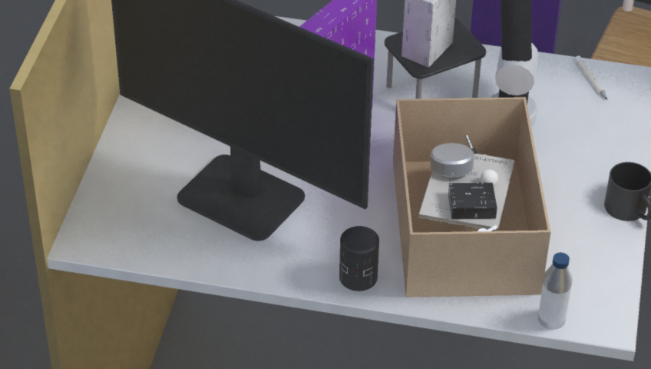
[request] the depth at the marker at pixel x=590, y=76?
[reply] Looks like 3.71 metres.
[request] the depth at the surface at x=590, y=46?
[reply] Looks like 5.32 metres.
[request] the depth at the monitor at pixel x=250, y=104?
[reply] Looks like 3.24 metres.
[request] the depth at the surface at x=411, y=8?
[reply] Looks like 3.47 metres.
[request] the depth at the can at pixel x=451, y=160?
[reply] Looks like 3.31 metres.
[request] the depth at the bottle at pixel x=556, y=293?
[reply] Looks like 3.13 metres.
